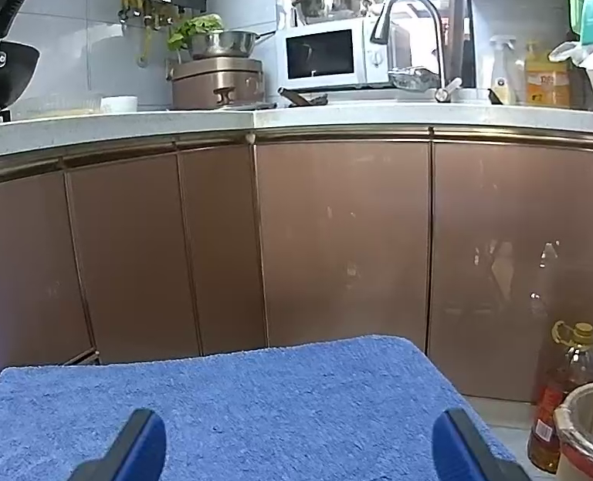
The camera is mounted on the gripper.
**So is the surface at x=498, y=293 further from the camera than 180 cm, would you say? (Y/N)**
N

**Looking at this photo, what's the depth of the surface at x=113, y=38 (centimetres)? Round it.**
~141 cm

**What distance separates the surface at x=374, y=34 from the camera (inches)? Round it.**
~49 in

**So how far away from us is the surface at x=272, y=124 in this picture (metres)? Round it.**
~1.16 m

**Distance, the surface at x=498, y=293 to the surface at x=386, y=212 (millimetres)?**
~326 mm

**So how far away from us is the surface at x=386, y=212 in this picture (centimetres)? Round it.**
~110 cm

